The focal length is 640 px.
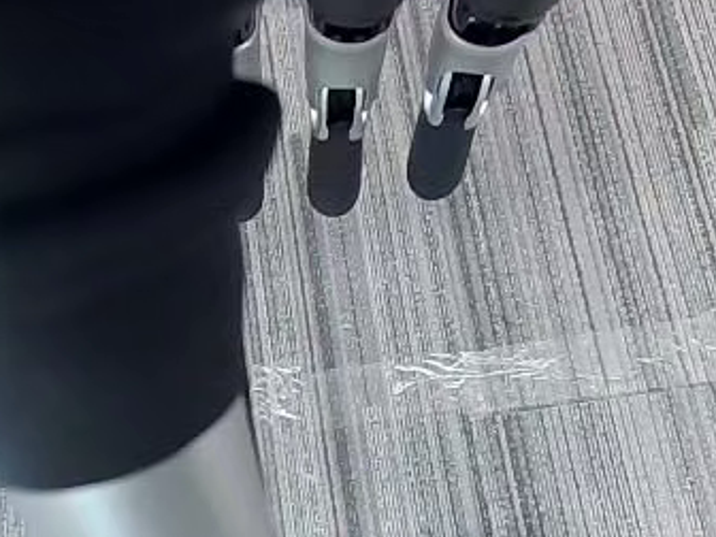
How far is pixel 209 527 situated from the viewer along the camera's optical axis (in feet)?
0.201

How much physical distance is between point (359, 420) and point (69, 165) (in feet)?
1.865

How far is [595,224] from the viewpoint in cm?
62.2

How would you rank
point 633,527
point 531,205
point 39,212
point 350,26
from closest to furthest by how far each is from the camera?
point 39,212, point 350,26, point 633,527, point 531,205

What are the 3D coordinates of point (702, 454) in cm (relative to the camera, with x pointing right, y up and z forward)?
(27.6, -15.4, 55.7)

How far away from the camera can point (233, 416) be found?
63 millimetres

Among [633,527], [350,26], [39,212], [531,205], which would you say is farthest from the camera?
[531,205]

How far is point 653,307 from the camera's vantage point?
0.596m

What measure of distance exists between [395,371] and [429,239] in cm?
13.0

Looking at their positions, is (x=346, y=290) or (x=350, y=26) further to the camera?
(x=346, y=290)

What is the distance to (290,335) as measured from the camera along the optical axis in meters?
0.625

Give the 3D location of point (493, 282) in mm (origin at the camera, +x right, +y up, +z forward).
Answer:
(120, -15, 617)

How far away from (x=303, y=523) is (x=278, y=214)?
30.6 centimetres

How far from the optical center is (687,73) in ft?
2.152

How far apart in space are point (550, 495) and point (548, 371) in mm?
106

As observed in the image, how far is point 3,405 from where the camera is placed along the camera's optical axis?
0.045m

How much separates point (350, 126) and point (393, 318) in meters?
0.445

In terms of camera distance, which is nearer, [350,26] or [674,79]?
[350,26]

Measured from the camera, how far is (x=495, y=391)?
0.587 metres

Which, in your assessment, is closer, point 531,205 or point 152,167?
point 152,167

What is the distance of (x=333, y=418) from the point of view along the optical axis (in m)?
0.595

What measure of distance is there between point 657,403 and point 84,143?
0.603 metres

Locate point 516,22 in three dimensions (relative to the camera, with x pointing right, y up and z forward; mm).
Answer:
(30, 47, 142)
